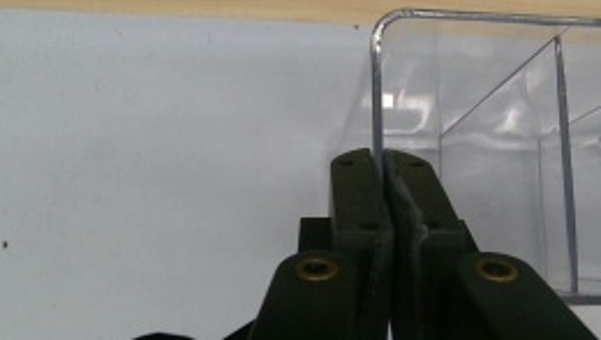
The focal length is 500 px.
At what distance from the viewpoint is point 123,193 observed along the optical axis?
0.208 meters

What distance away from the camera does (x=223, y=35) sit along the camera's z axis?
0.752 feet

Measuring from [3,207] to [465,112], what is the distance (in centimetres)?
19.4

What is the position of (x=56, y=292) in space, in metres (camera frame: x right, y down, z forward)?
(-0.092, 0.047, 0.196)

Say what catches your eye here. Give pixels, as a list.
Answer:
- clear bin (555, 158)

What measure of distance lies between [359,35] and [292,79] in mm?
38

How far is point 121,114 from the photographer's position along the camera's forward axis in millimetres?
218

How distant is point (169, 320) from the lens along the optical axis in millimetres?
193

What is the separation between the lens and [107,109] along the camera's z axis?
0.219m

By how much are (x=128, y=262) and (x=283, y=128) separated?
82 millimetres

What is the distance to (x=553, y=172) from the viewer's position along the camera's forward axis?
0.209 meters

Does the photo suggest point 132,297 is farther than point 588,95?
No

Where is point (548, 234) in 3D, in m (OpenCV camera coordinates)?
(0.104, 0.027, 0.200)

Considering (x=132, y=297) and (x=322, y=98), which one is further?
(x=322, y=98)

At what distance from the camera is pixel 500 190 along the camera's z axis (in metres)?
0.206

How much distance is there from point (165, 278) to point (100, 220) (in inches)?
1.38

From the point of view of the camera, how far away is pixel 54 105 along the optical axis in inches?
8.64
